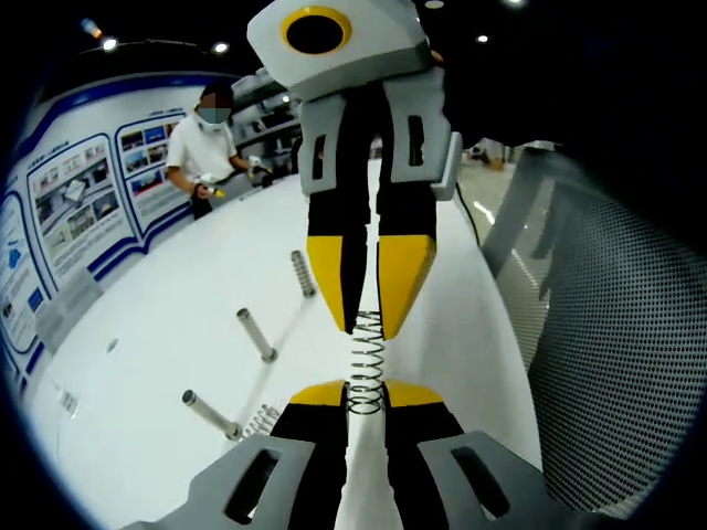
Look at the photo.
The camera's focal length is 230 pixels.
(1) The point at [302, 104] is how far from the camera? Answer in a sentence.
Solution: By my estimate, the point at [302, 104] is 10.8 centimetres from the camera.
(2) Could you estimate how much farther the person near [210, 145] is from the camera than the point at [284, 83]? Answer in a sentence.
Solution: Behind the point at [284, 83], at a greater camera distance, sits the person near [210, 145], by 93.3 centimetres.
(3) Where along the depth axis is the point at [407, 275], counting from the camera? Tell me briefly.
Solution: The depth of the point at [407, 275] is 9.0 centimetres.
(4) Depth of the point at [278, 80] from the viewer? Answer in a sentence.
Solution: The point at [278, 80] has a depth from the camera of 8.4 centimetres.
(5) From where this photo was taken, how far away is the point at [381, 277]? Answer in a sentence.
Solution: In this image, the depth of the point at [381, 277] is roughly 9.4 centimetres.
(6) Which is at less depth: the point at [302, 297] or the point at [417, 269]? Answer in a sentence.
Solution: Looking at the point at [302, 297] and the point at [417, 269], the camera sits closer to the point at [417, 269].
